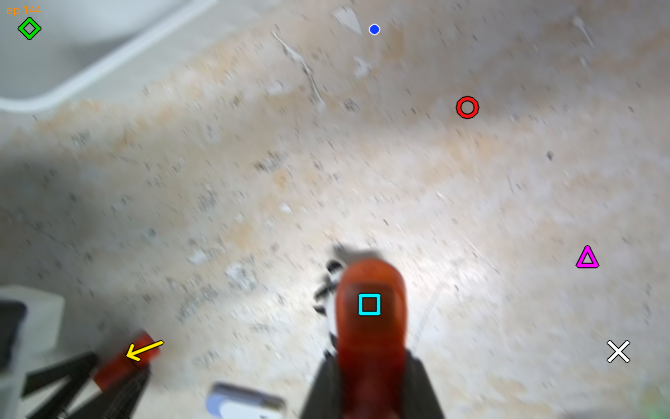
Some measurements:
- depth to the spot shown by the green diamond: 23.0 cm
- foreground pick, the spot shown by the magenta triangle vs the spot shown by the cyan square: The spot shown by the cyan square
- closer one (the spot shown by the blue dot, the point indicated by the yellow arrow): The spot shown by the blue dot
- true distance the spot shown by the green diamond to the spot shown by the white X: 44.6 cm
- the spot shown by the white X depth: 22.5 cm
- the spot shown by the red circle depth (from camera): 20.7 cm
